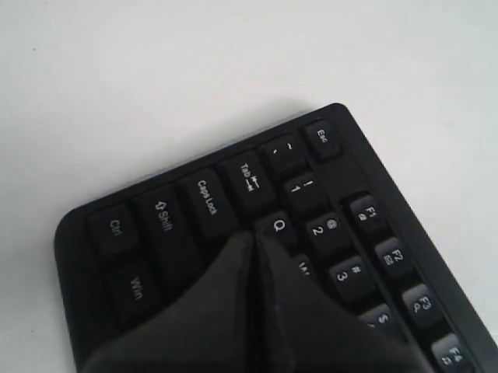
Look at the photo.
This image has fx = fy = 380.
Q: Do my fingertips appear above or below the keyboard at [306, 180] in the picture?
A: Below.
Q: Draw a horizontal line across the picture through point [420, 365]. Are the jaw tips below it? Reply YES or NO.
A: NO.
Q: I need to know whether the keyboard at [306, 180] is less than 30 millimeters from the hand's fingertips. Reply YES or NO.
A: NO.
